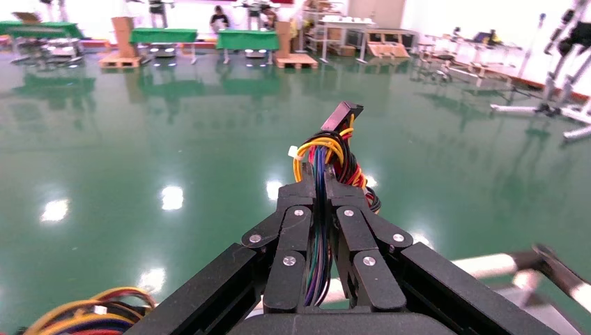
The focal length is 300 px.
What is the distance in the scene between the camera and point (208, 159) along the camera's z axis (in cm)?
249.1

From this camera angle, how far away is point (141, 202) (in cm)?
190.2

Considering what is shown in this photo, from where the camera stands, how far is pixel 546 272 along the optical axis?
44.9 cm

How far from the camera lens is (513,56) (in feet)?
17.124

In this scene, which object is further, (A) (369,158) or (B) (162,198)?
(A) (369,158)

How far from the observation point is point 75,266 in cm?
142.8

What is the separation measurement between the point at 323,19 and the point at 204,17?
8.139 ft

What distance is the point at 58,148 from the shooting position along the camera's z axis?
7.943ft

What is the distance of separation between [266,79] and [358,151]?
111.84 inches

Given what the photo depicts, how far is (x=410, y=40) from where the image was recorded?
7.383m

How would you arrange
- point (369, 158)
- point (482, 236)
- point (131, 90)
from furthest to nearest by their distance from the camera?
point (131, 90) > point (369, 158) > point (482, 236)

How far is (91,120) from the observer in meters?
2.995

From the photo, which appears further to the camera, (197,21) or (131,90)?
(197,21)

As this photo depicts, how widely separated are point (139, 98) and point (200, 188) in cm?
228.7

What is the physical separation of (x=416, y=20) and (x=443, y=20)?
2.912 ft

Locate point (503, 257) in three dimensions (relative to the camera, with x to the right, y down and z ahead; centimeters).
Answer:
(30.6, 12.9, 44.9)

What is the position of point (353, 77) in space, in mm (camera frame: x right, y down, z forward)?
(1067, -1794, 5841)

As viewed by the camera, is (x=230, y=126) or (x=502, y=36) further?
(x=502, y=36)

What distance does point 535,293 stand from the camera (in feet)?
1.530

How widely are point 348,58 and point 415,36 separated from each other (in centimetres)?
164.8

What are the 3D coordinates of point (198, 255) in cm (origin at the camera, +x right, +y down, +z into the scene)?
(-51.6, 43.7, 156.3)

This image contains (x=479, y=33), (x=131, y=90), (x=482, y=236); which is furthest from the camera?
(x=479, y=33)

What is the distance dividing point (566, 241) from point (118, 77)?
5.419 m
